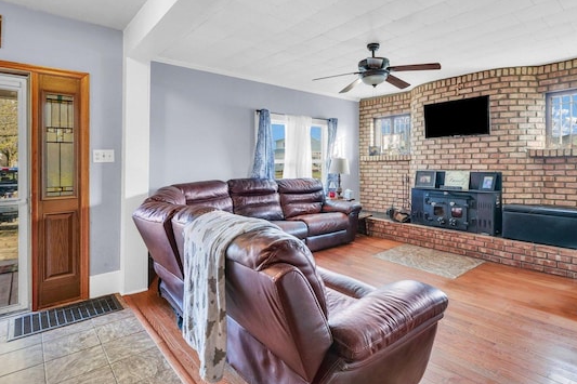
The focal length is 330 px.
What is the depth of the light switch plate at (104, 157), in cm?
301.6
